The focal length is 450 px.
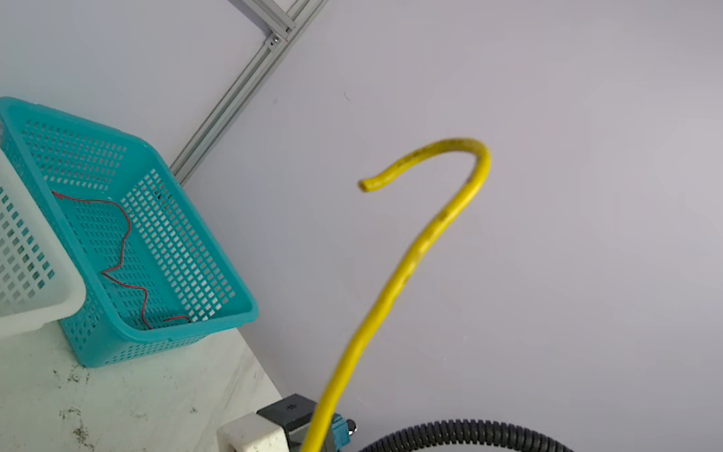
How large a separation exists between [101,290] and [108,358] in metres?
0.085

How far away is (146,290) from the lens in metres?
0.632

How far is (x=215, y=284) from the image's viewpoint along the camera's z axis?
0.659m

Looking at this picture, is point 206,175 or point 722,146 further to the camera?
point 206,175

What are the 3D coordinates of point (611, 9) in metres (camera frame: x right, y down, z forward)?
(0.329, -0.270, 0.680)

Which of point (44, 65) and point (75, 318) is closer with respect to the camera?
point (75, 318)

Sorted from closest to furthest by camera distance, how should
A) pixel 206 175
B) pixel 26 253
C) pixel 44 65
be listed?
pixel 26 253 → pixel 44 65 → pixel 206 175

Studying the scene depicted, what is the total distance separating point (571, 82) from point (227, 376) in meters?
0.630

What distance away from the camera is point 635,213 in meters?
0.665

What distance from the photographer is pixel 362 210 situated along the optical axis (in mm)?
782

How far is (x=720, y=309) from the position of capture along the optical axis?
24.98 inches

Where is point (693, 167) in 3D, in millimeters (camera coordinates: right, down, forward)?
(413, -67, 648)

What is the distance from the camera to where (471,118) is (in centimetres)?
73.3

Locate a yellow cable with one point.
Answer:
[399, 281]

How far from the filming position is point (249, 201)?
0.851m

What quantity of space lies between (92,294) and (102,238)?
0.828 ft

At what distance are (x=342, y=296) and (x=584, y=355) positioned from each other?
1.188 ft

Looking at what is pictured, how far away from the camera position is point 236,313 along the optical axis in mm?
644
